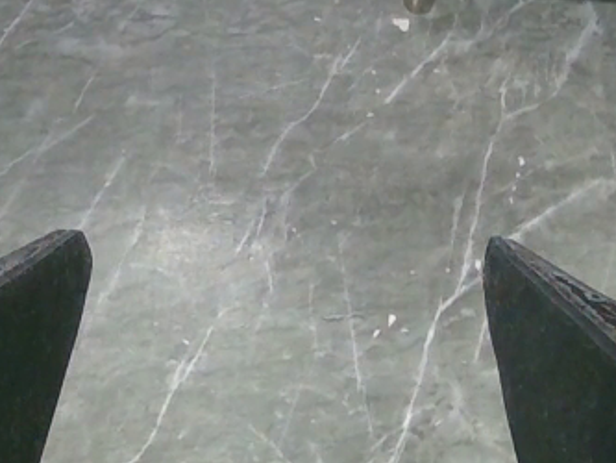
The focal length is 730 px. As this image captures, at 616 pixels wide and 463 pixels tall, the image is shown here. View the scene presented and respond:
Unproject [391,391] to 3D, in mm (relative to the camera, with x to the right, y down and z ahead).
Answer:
(50, 94, 441)

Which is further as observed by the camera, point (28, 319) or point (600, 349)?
point (28, 319)

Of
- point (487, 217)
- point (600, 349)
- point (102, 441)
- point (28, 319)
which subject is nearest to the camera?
point (600, 349)

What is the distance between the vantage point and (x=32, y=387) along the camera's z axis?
0.397 feet

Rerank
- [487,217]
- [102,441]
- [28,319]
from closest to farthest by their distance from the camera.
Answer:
[28,319] < [102,441] < [487,217]

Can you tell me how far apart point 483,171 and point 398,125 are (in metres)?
0.07

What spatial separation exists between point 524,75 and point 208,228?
253 mm

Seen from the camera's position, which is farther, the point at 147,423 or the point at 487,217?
the point at 487,217

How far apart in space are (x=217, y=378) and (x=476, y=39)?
0.30m

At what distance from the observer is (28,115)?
494 millimetres

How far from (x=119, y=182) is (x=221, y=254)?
0.280 feet

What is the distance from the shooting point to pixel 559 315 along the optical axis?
0.358ft

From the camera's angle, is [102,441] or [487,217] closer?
[102,441]

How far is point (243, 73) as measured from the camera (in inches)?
20.14

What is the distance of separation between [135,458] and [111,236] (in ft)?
0.45

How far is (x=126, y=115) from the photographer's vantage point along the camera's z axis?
0.50m

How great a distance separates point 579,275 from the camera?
0.47m

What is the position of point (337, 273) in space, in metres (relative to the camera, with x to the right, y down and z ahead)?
(0.019, 0.026, 0.464)

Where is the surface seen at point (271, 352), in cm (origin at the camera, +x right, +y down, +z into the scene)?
(-2.2, 7.2, 44.6)

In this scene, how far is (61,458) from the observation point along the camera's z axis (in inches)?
16.65

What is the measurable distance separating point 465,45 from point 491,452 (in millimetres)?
282

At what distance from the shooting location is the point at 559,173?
1.617 feet

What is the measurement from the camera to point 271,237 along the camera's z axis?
0.47m
